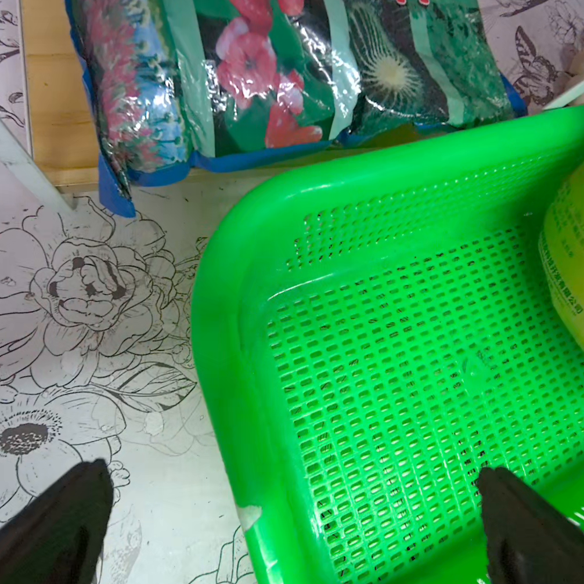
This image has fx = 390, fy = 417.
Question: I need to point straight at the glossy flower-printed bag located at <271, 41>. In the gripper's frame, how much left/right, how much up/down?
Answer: left 1.0 centimeters, up 9.3 centimeters

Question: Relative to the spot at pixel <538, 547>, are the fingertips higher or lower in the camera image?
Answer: higher

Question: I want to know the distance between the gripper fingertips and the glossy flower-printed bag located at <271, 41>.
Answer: 16.3 centimeters

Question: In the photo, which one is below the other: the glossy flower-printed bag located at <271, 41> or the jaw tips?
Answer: the jaw tips

